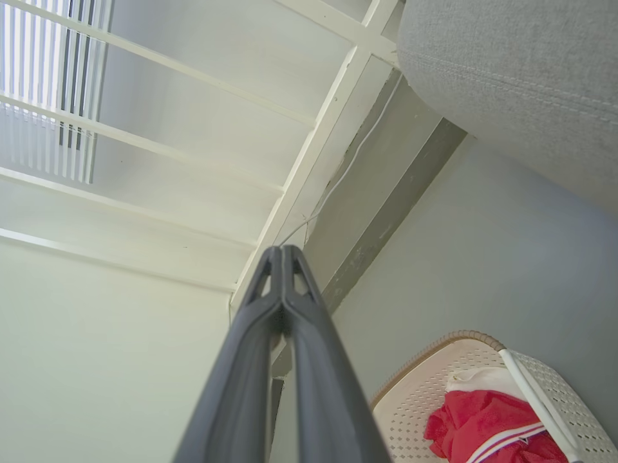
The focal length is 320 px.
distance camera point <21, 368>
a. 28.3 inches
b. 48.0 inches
a.
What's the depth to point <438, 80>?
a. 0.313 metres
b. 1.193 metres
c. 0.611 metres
a.
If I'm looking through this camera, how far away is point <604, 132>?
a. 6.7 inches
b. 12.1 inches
a.
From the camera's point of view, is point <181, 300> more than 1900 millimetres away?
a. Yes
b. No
b.
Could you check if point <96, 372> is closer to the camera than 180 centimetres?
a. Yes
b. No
a.
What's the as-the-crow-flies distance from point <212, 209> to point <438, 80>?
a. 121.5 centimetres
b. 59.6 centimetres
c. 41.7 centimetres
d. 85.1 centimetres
d.
